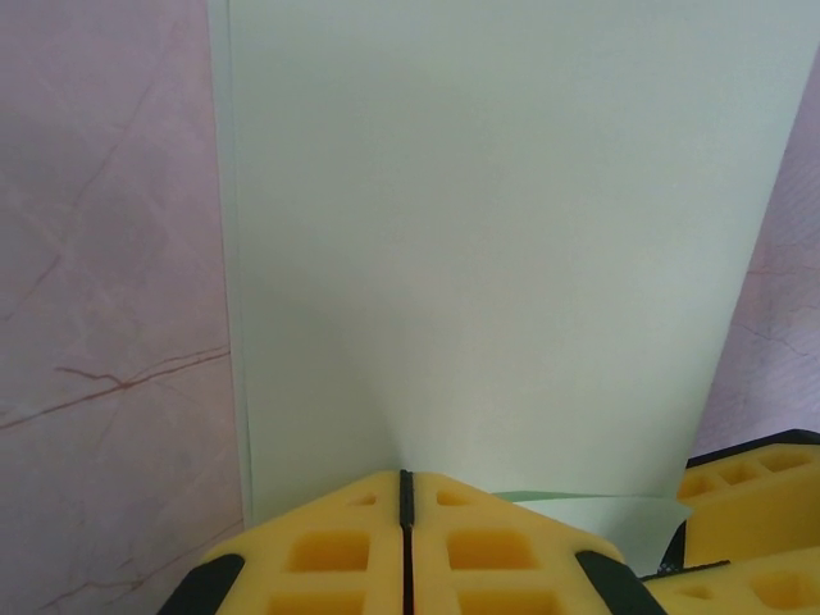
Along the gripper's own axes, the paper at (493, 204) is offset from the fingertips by 2cm to the right, 5cm up and 2cm forward.
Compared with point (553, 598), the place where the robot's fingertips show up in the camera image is higher.
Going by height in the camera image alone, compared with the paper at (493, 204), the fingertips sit lower.
